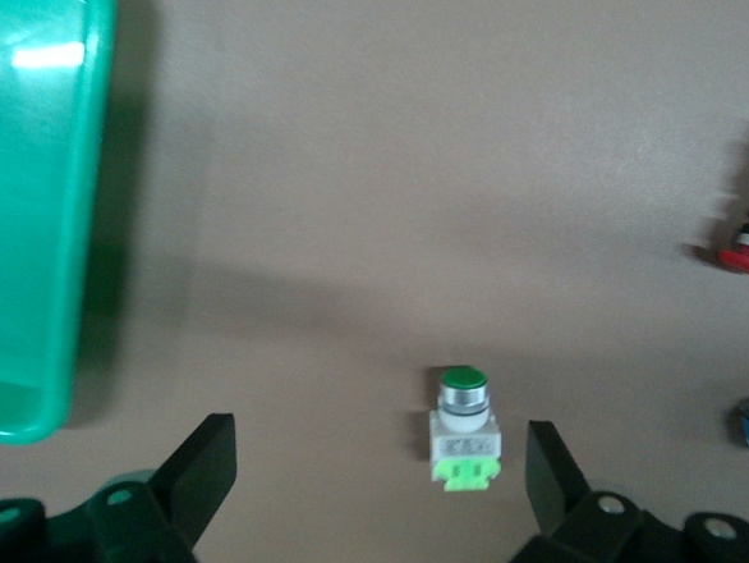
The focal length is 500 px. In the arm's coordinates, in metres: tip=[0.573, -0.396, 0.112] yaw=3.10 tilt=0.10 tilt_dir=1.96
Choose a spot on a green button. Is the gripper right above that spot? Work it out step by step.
Green button: at (464, 378)
Where the gripper would land: (386, 334)
Offset right in the image ≈ 0.042 m
Offset up in the image ≈ -0.022 m
Image right, in the arm's axes = (cos(yaw), sin(yaw)) = (cos(3.10), sin(3.10)) = (-0.999, 0.042)
Image up, in the arm's axes = (-sin(yaw), cos(yaw)) = (-0.042, -0.999)
Move = offset right × image right + offset up × image up = 0.042 × (-0.999, 0.042) + (-0.022) × (-0.042, -0.999) = (-0.041, 0.024) m
Goal = tip + move = (0.573, -0.396) + (-0.041, 0.024) = (0.532, -0.372) m
Distance to move = √((-0.041)² + 0.024²) = 0.048 m
Lined up (within 0.02 m)? 0.048 ≥ 0.02, so no
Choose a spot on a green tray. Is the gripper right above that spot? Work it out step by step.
Green tray: at (58, 3)
Where the gripper would land: (386, 334)
Offset right in the image ≈ -0.151 m
Offset up in the image ≈ 0.172 m
Image right, in the arm's axes = (cos(yaw), sin(yaw)) = (cos(3.10), sin(3.10)) = (-0.999, 0.042)
Image up, in the arm's axes = (-sin(yaw), cos(yaw)) = (-0.042, -0.999)
Move = offset right × image right + offset up × image up = -0.151 × (-0.999, 0.042) + 0.172 × (-0.042, -0.999) = (0.144, -0.178) m
Goal = tip + move = (0.573, -0.396) + (0.144, -0.178) = (0.717, -0.574) m
Distance to move = √(0.144² + (-0.178)²) = 0.229 m
Lined up (within 0.02 m)? 0.229 ≥ 0.02, so no
